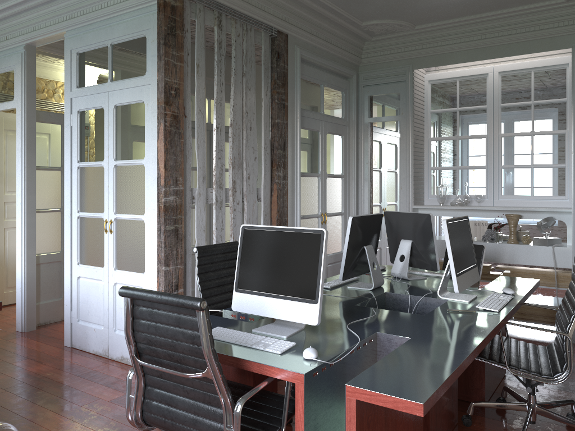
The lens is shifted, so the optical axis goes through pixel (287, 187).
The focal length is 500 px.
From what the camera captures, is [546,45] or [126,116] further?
[546,45]

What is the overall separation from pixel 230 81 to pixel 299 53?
65.4 inches

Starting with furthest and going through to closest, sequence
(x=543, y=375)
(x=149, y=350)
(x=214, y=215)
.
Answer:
(x=214, y=215)
(x=543, y=375)
(x=149, y=350)

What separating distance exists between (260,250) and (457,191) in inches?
132

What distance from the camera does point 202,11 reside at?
12.0 ft

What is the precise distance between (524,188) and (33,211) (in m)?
4.89

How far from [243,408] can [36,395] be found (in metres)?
2.00

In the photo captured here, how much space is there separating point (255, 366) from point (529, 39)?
4.19 meters

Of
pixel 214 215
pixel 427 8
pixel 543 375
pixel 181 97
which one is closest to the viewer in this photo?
pixel 543 375

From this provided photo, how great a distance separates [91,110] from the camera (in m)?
4.21

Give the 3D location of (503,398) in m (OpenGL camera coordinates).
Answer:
(1.37, -1.34, -3.15)

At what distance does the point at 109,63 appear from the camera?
160 inches

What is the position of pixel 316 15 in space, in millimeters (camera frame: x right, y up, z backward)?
(273, 1594, -4612)

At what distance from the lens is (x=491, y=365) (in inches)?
130

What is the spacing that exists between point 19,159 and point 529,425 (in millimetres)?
4747

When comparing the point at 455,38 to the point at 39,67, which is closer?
the point at 455,38

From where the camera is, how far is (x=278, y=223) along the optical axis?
436cm

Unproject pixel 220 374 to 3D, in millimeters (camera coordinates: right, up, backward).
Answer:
(-231, -643, -1710)

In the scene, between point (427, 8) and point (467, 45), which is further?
point (467, 45)

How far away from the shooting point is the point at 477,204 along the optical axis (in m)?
5.26

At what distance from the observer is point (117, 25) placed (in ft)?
13.0

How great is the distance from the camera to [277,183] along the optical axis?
14.3 ft

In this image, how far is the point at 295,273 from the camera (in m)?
2.23
